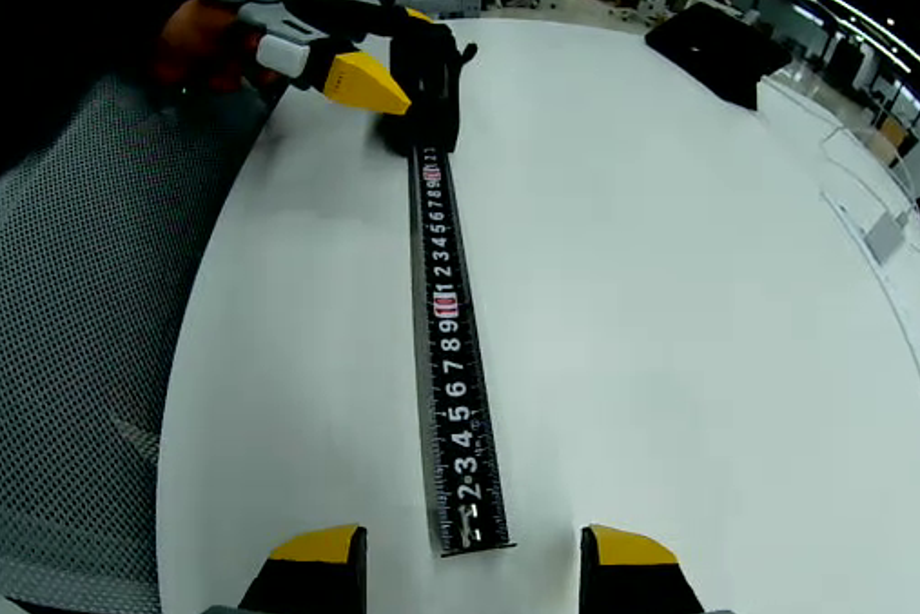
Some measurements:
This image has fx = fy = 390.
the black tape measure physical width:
1.1 in.
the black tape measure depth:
5.1 in.
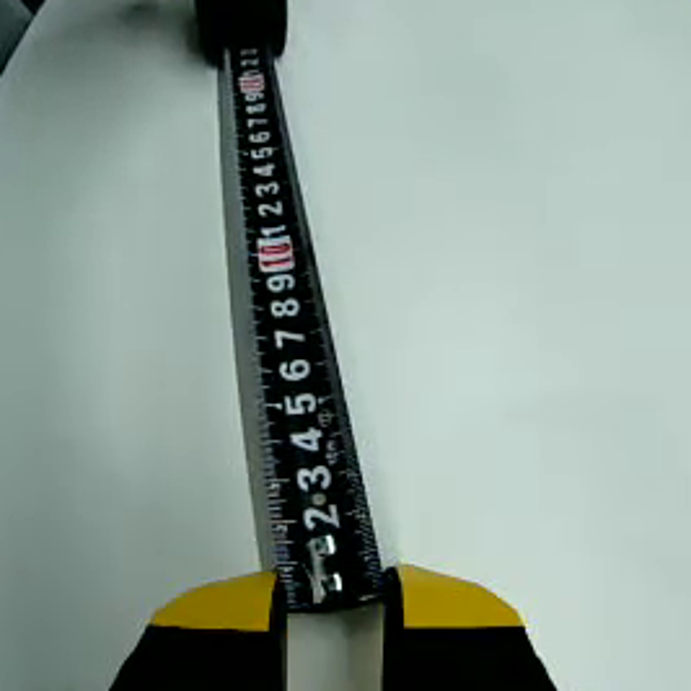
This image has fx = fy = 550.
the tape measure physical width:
1.1 in.
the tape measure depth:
5.4 in.
